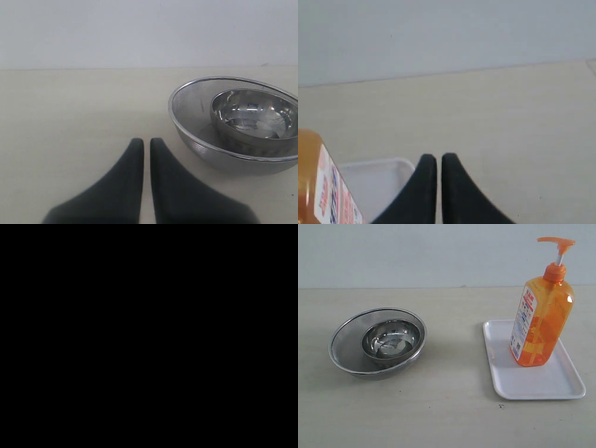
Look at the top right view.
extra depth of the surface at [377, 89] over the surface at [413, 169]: 136 millimeters
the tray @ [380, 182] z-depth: 425 millimeters
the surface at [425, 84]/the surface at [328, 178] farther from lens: The surface at [425, 84]
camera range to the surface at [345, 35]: 501 millimeters
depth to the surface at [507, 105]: 520 millimeters
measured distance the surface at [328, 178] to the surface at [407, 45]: 337 millimeters
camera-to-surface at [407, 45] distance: 527 millimeters
